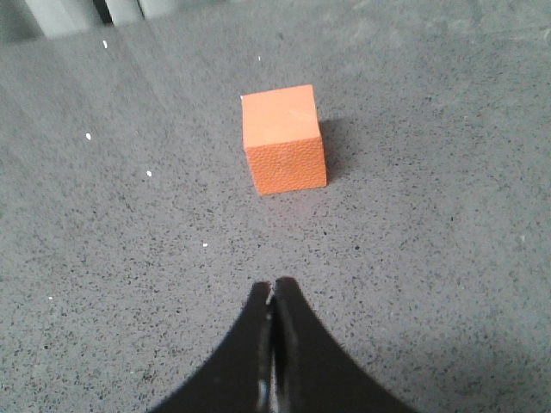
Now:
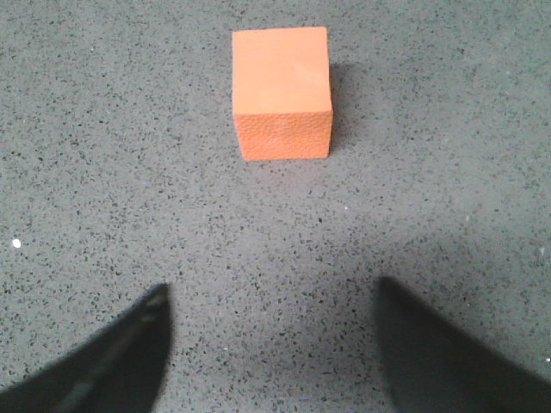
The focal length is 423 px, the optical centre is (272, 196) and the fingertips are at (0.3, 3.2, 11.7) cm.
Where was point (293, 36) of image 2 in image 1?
[287, 93]
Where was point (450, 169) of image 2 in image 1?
[432, 183]
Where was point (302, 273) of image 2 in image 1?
[313, 276]
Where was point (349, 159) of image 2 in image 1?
[345, 185]
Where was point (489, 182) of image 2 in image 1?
[467, 189]
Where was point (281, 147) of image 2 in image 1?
[287, 178]
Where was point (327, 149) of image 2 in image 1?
[325, 176]
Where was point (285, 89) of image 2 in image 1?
[283, 127]
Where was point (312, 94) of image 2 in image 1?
[304, 127]
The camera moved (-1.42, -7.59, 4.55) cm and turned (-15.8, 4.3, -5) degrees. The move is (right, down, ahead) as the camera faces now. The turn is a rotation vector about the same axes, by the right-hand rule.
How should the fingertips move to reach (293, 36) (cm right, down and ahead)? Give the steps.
Match in image 1: (287, 93)
Lens distortion: small
Without the rotation = (287, 93) rotated by (15.8, -4.3, 5) degrees = (270, -42)
Parallax in y = -42 − 36 = -78 px
Pixels from centre = -42 − 196 = -238 px
Depth = (focal length × move down − pixels from centre × move ahead) / parallax = (423 × (-7.59) − (-238) × 4.55) / (-78) = (-3210.57 − (-1082.9)) / (-78) = -2127.67 / (-78) = 27.3 cm
Right of the camera = (x − centre x) × depth / focal length = (293 − 272) × 27.3 / 423 = 1.4 cm
Down from the camera = (y − centre y) × depth / focal length = (36 − 196) × 27.3 / 423 = -10.3 cm
From the fingertips = (right, down, depth) − fingertips = (1.4, -10.3, 27.3) − (0.3, 3.2, 11.7) = (1.1, -13.5, 15.6) cm
If I closed now, would that point be between the fingertips? no
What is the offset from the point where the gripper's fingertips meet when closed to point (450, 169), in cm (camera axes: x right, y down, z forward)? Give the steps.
Match in image 1: (432, 183)
Lens distortion: small
Without the rotation = (432, 183) rotated by (15.8, -4.3, 5) degrees = (408, 77)
Parallax in y = 77 − 169 = -92 px
Pixels from centre = 77 − 196 = -119 px
Depth = (focal length × move down − pixels from centre × move ahead) / parallax = (423 × (-7.59) − (-119) × 4.55) / (-92) = (-3210.57 − (-541.45)) / (-92) = -2669.12 / (-92) = 29.0 cm
Right of the camera = (x − centre x) × depth / focal length = (450 − 272) × 29.0 / 423 = 12.2 cm
Down from the camera = (y − centre y) × depth / focal length = (169 − 196) × 29.0 / 423 = -1.9 cm
From the fingertips = (right, down, depth) − fingertips = (12.2, -1.9, 29.0) − (0.3, 3.2, 11.7) = (11.9, -5.1, 17.3) cm
If I closed now, would that point be between the fingertips? no
